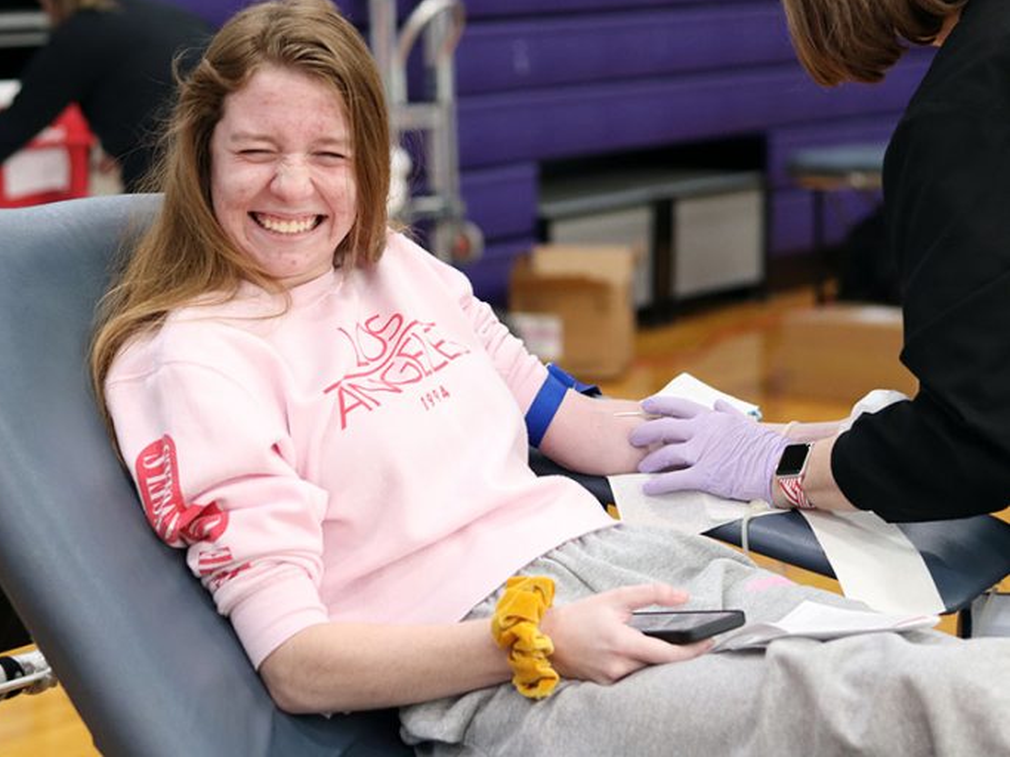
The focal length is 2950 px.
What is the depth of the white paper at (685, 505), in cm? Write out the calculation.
Endpoints: (608, 477), (781, 512)
True size ≈ 17.4 cm
Apparent size = √((781 − 608)² + (512 − 477)²) = 177 px
Depth = focal length × true size ÷ apparent size = 2950 × 17.4 ÷ 177 = 290.0 cm
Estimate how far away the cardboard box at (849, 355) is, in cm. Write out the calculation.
Endpoints: (766, 377), (914, 377)
True size ≈ 33.3 cm
Apparent size = 914 − 766 = 148 px
Depth = focal length × true size ÷ apparent size = 2950 × 33.3 ÷ 148 = 663.7 cm
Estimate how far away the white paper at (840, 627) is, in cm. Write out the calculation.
Endpoints: (716, 645), (935, 617)
True size ≈ 18.5 cm
Apparent size = √((935 − 716)² + (645 − 617)²) = 221 px
Depth = focal length × true size ÷ apparent size = 2950 × 18.5 ÷ 221 = 246.9 cm
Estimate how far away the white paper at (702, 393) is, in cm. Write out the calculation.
Endpoints: (657, 391), (761, 417)
True size ≈ 11.3 cm
Apparent size = √((761 − 657)² + (417 − 391)²) = 107 px
Depth = focal length × true size ÷ apparent size = 2950 × 11.3 ÷ 107 = 311.5 cm
